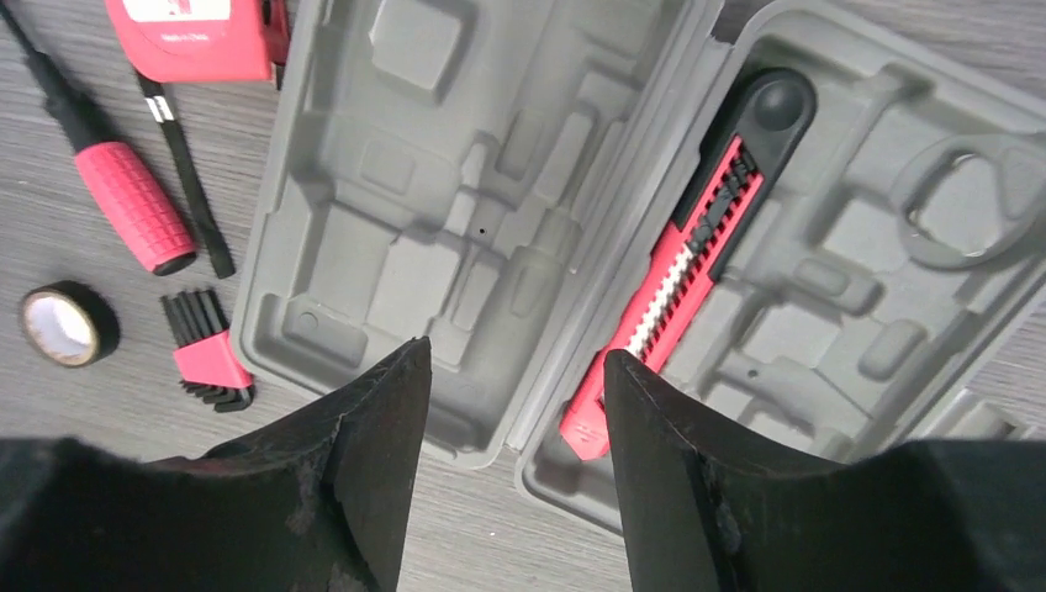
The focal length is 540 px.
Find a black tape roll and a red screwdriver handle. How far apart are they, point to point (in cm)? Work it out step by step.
Black tape roll: pixel (70, 326), depth ≈ 25.4 cm
Red screwdriver handle: pixel (125, 190), depth ≈ 21.2 cm
Gap in the image plane ≈ 8.1 cm
Depth gap = 25.4 - 21.2 = 4.2 cm
Total distance = √(gap in the image plane² + depth gap²) = √(8.1² + 4.2²) = 9.1 cm
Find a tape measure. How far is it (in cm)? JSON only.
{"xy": [190, 40], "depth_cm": 18.5}
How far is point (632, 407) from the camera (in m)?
0.110
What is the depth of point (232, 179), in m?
0.224
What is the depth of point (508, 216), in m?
0.200
